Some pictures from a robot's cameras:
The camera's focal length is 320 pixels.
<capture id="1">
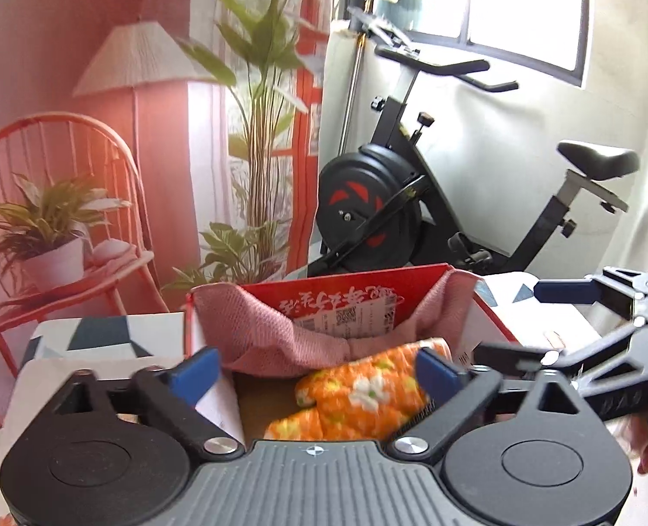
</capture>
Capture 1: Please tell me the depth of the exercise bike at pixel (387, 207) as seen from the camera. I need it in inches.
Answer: 41.3
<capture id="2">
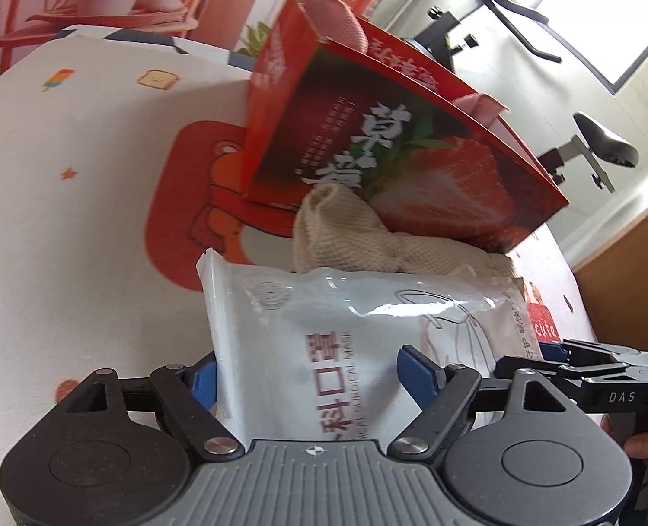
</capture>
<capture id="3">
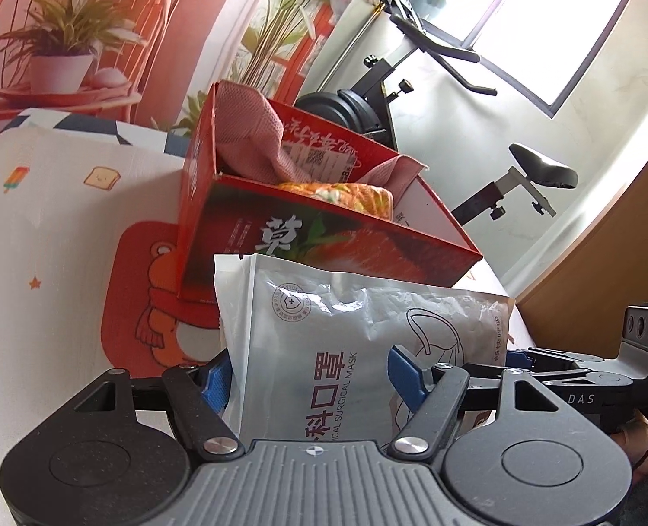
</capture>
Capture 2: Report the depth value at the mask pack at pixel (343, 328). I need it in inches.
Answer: 6.0
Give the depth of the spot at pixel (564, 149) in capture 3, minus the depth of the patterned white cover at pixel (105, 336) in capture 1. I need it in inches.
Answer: 20.5
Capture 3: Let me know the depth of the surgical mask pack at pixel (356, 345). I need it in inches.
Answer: 5.9
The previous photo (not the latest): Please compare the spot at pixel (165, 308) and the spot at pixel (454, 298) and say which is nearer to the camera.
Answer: spot at pixel (165, 308)
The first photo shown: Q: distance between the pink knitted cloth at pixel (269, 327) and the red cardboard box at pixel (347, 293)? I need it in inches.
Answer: 4.0
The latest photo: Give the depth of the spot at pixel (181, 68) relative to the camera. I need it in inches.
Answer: 23.7
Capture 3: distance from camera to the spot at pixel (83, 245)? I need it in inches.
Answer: 9.4
